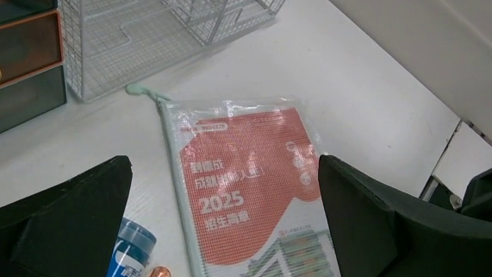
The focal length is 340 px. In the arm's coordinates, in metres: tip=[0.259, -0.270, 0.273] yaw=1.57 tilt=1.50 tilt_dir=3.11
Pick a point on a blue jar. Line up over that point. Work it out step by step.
Blue jar: at (135, 242)
Going straight down, the gripper lands at: (150, 273)
Offset right in the picture ~ -0.023 m
Offset up in the picture ~ 0.017 m
Picture right, in the arm's axes = (cos(yaw), sin(yaw)) = (cos(1.57), sin(1.57)) = (0.001, 1.000)
Picture up, in the arm's axes = (-sin(yaw), cos(yaw)) = (-1.000, 0.001)
Move = offset right * picture right + offset up * picture up = -0.023 * (0.001, 1.000) + 0.017 * (-1.000, 0.001) = (-0.017, -0.023) m
Goal = tip + move = (0.259, -0.270) + (-0.017, -0.023) = (0.242, -0.293) m
Length of the move = sqrt((-0.017)**2 + (-0.023)**2) = 0.029 m
Already lined up (within 0.02 m)? 0.029 >= 0.02, so no
